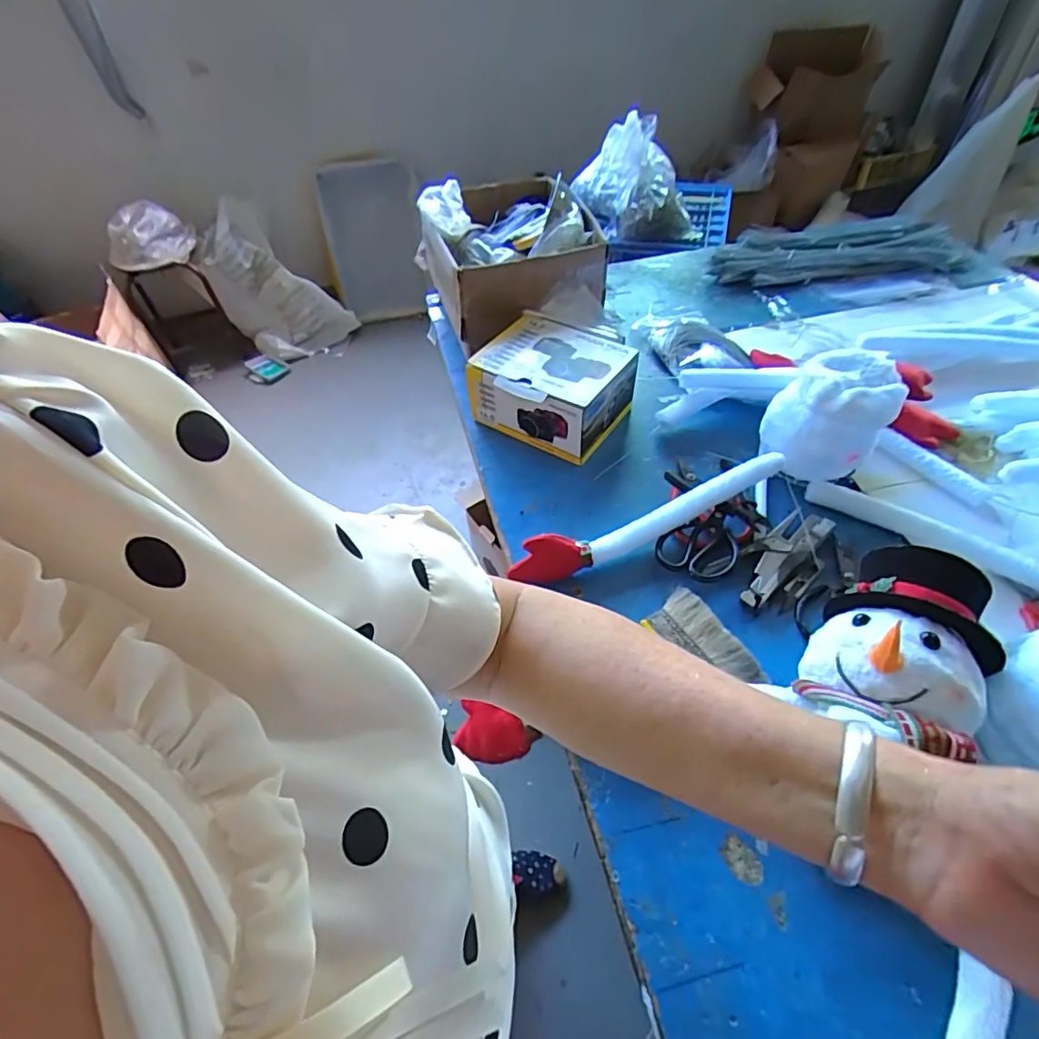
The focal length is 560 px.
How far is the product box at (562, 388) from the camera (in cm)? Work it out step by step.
Edges: (474, 354), (624, 416)
Physical span ≈ 26.9 cm
Apparent span = √((624 − 474)² + (416 − 354)²) = 162 px
Distance = focal length × physical span / apparent span = 560 × 26.9 / 162 = 93.0 cm
